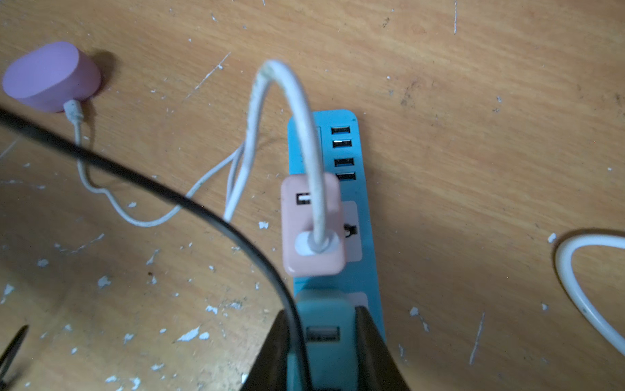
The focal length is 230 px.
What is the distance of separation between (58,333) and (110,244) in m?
0.059

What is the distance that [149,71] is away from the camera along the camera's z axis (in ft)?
0.686

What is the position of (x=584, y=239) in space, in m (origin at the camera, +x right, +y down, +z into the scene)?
(0.187, 0.028, 0.155)

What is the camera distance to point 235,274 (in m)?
0.163

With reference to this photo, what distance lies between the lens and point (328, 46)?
8.26 inches

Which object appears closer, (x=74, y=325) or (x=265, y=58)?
(x=74, y=325)

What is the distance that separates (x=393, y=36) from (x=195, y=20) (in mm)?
193

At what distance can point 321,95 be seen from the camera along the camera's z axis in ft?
0.645

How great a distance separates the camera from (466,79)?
0.646 ft

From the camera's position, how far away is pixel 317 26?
216 millimetres

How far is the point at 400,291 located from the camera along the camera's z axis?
15.6cm

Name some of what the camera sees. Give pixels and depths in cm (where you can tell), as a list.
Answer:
- teal adapter [322, 345]: 7.9 cm
- purple headset case [52, 77]: 18.0 cm
- pink adapter [303, 215]: 9.0 cm
- blue power strip [359, 186]: 14.1 cm
- white cable [84, 181]

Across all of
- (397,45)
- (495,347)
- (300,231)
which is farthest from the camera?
(397,45)

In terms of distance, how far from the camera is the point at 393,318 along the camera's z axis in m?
0.152

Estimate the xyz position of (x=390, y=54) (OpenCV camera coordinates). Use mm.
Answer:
(71, -120, 205)

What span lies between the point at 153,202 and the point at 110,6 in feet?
0.681

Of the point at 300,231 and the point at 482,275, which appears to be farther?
the point at 482,275

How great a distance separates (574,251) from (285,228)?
208 mm
